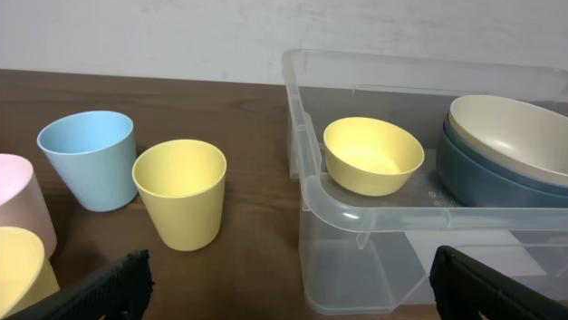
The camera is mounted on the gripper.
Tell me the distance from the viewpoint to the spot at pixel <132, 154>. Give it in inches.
Somewhere near 11.7 in.

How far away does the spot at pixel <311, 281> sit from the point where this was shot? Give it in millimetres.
224 mm or so.

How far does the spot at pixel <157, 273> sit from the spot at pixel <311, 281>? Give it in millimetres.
It comes to 138 mm.

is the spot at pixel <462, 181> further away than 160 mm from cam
Yes

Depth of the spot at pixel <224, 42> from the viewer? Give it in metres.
About 0.564 m from the camera.

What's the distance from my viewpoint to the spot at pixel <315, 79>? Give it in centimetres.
Depth: 37.2 cm.

